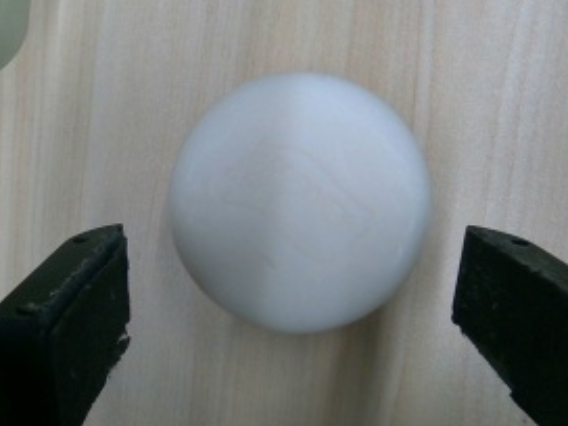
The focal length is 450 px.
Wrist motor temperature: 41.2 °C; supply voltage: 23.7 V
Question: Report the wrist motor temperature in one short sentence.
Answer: The wrist motor temperature is 41.2 °C.

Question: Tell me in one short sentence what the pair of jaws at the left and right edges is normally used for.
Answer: They are normally used for gripping and holding objects.

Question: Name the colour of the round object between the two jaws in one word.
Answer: White

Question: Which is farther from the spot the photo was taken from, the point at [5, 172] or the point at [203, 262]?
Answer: The point at [5, 172].

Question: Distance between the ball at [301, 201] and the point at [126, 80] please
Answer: 0.081 m.

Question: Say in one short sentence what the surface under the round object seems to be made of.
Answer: The surface seems to be made of wood or a wood-look laminate.

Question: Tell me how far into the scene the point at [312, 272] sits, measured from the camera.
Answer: 0.107 m.

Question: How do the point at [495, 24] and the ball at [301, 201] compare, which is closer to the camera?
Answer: The ball at [301, 201].

